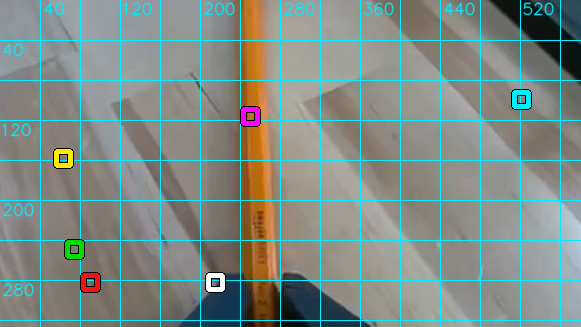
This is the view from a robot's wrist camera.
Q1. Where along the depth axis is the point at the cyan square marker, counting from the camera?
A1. about 0.149 m

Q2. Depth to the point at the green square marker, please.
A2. about 0.101 m

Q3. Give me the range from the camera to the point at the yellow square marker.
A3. about 0.111 m

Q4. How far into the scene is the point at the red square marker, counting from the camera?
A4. about 0.098 m

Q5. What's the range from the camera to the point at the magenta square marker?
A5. about 0.123 m

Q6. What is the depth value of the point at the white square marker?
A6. about 0.104 m

